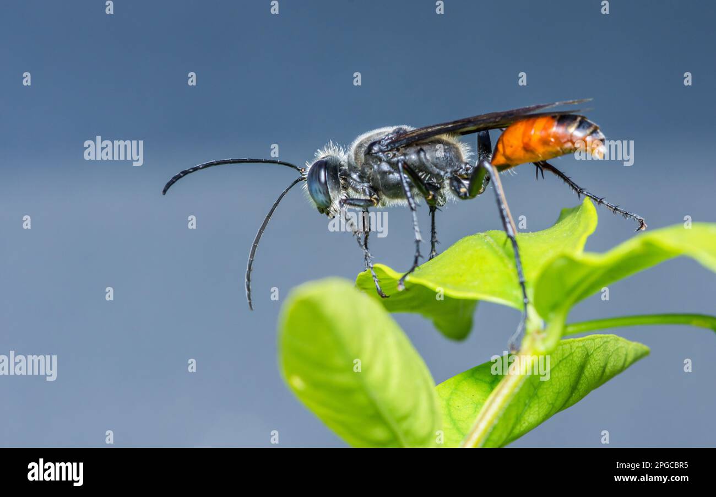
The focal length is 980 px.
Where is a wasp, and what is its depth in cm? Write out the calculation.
Location: (437, 174)
Endpoints: (162, 192), (602, 149)
Size in the image = √((602 - 162)² + (192 - 149)²) = 442 px
Real size ≈ 3.2 cm
Depth = focal length × real size / size in the image = 980 × 3.2 / 442 = 7.1 cm
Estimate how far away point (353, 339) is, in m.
0.038
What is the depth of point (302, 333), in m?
0.037
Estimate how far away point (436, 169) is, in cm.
7.1
